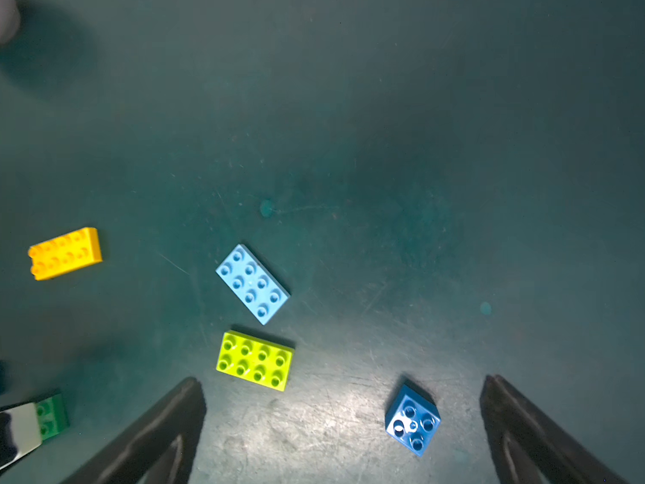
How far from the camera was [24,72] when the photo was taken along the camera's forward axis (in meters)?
0.34

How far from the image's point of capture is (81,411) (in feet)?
0.97

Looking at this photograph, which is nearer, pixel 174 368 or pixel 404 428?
pixel 404 428

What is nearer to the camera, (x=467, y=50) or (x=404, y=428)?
(x=404, y=428)

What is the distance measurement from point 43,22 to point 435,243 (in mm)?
502

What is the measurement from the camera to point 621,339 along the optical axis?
23.3 cm

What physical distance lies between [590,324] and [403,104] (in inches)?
9.55

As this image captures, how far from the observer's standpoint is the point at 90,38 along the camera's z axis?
331 millimetres

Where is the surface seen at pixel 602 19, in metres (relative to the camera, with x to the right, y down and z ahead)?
(0.261, -0.193, 0.254)

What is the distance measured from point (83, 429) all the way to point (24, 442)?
0.165 ft

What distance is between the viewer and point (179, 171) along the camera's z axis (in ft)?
0.99

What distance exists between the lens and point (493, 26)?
26.7 centimetres

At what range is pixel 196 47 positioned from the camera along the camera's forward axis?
31.0 cm

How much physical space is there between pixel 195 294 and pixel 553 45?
1.335 feet

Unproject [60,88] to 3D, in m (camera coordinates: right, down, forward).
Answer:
(-0.297, -0.163, 0.331)

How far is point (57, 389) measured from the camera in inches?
11.89

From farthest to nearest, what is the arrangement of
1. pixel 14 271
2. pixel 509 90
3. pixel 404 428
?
1. pixel 14 271
2. pixel 509 90
3. pixel 404 428

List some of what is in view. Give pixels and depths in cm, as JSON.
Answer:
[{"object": "yellow rectangular brick", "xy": [65, 253], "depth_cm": 29.9}, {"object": "light blue rectangular brick", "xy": [253, 282], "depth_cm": 26.8}, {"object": "small square blue brick", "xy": [412, 420], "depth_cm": 23.6}]
